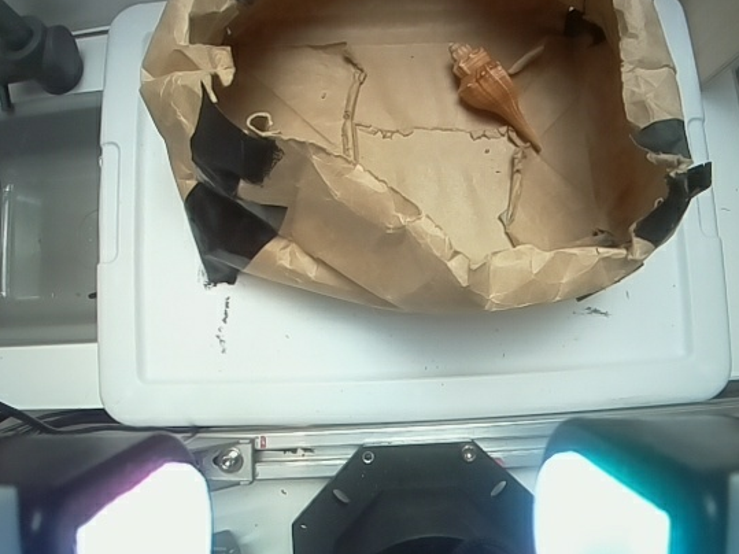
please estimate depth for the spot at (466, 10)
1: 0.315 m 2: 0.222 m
1: 0.315 m
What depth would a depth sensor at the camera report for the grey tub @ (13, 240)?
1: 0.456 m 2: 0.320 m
2: 0.320 m
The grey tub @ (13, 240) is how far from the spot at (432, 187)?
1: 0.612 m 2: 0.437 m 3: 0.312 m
3: 0.312 m
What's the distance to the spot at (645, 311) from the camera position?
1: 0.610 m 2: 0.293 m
2: 0.293 m
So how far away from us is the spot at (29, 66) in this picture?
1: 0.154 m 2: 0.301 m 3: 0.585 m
2: 0.301 m
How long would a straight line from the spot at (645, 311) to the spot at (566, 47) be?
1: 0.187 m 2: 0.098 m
1: 0.187 m
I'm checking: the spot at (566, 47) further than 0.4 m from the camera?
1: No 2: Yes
1: No
